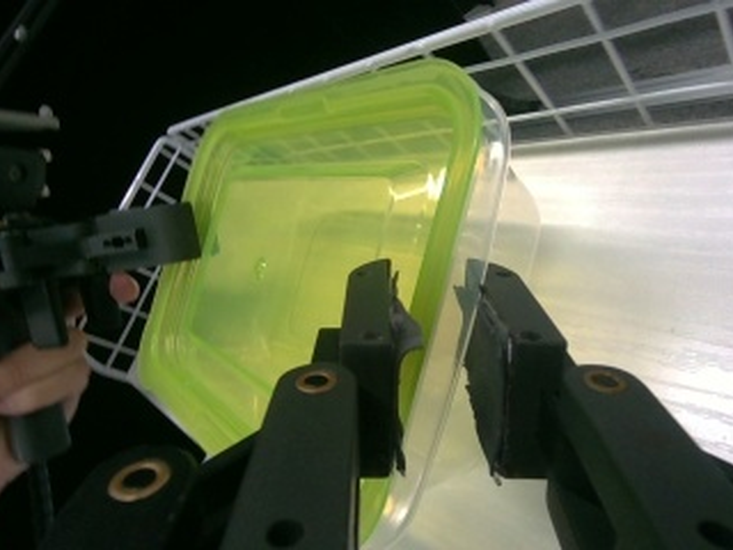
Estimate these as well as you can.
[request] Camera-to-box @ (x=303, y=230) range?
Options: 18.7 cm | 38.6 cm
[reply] 18.7 cm
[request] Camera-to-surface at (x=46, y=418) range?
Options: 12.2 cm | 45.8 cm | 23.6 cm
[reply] 23.6 cm
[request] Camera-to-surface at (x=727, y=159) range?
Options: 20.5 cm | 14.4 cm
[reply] 14.4 cm
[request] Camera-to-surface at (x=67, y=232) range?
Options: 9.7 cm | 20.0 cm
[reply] 20.0 cm
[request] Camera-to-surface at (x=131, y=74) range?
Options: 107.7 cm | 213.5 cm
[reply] 107.7 cm
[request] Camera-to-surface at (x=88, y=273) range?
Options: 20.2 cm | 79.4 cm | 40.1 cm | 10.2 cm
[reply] 20.2 cm
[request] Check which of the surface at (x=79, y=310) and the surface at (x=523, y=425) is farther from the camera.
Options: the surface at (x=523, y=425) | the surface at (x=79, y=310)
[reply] the surface at (x=79, y=310)
